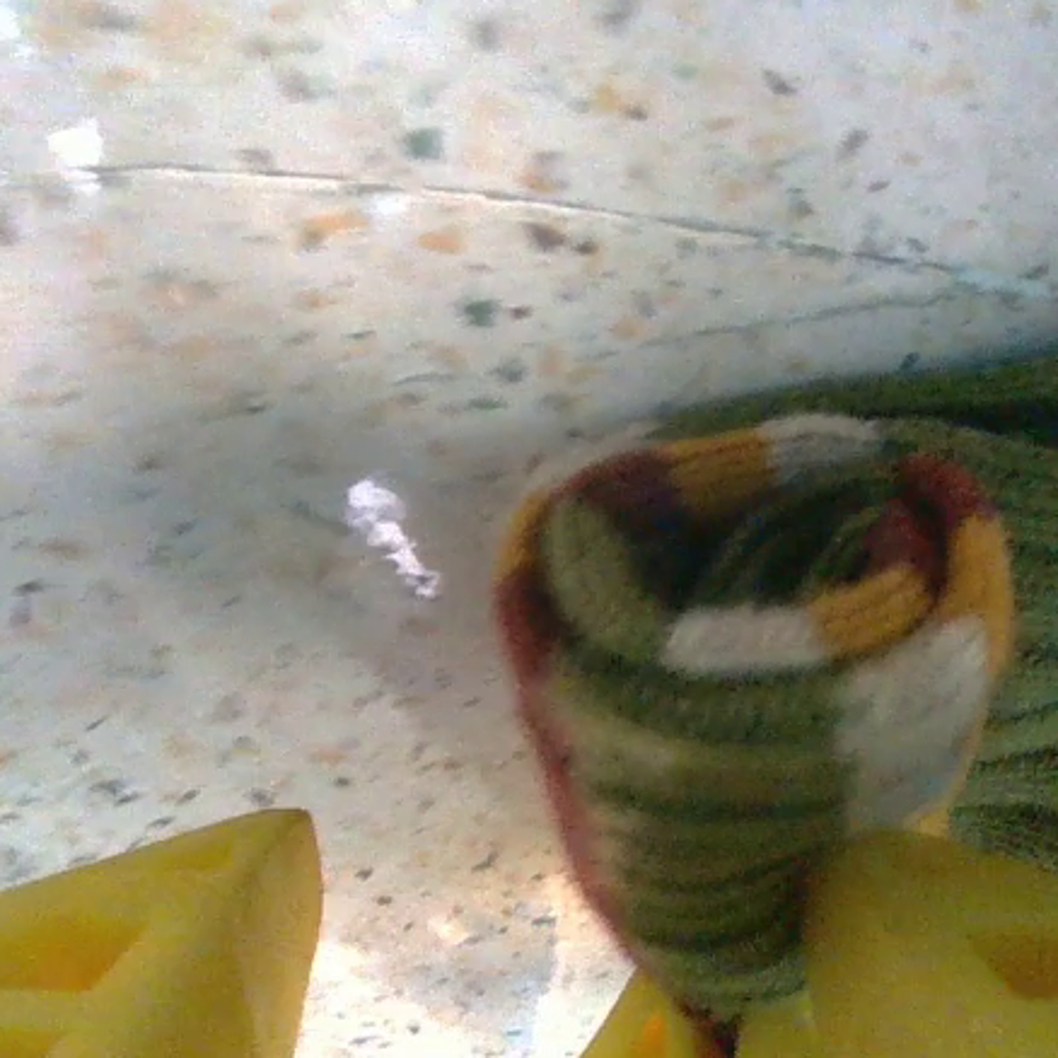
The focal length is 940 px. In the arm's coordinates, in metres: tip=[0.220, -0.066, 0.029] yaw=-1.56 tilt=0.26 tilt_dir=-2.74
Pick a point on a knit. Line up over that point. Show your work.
Knit: pixel (984, 602)
Going straight down, the gripper lands at: (536, 692)
Gap right in the image ≈ 0.031 m
Gap up in the image ≈ 0.038 m
Image right, in the arm's axes = (cos(yaw), sin(yaw)) = (cos(-1.56), sin(-1.56)) = (0.011, -1.000)
Image up, in the arm's axes = (-sin(yaw), cos(yaw)) = (1.000, 0.011)
Move = gap right × image right + gap up × image up = 0.031 × (0.011, -1.000) + 0.038 × (1.000, 0.011) = (0.038, -0.031) m
New position = tip + move = (0.220, -0.066) + (0.038, -0.031) = (0.258, -0.097) m
Length of the move = √(0.038² + (-0.031)²) = 0.049 m
Lined up before moving (within 0.02 m)? 0.049 ≥ 0.02, so no
